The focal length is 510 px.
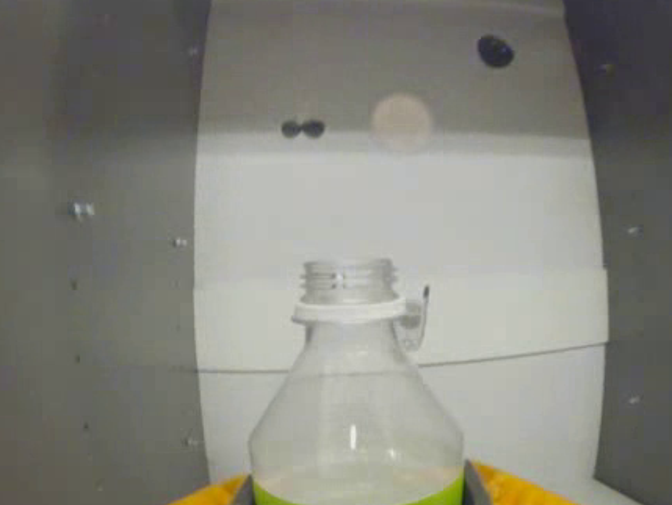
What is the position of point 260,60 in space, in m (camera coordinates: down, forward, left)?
(-0.192, 0.410, 0.068)

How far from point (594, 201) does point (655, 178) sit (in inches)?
3.60

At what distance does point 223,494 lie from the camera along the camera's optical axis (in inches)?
4.95

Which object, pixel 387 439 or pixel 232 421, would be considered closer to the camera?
pixel 387 439

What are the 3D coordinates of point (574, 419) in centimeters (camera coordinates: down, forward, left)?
(18.4, 41.2, -22.2)

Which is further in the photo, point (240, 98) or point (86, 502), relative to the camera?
point (240, 98)

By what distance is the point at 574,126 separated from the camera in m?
0.431

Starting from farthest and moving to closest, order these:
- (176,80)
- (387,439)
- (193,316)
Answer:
(193,316)
(176,80)
(387,439)

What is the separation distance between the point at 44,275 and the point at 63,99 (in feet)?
0.245

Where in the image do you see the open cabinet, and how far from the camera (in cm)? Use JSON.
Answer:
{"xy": [60, 265], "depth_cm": 16.6}

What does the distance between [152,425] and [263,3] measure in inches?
16.17

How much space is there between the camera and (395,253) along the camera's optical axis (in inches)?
15.94

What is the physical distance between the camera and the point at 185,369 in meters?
0.347

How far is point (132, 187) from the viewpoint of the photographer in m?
0.247

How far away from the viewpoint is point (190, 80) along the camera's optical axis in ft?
1.191

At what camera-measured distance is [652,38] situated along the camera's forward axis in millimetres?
306

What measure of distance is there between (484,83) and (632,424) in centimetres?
38.0

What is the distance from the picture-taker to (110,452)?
197mm
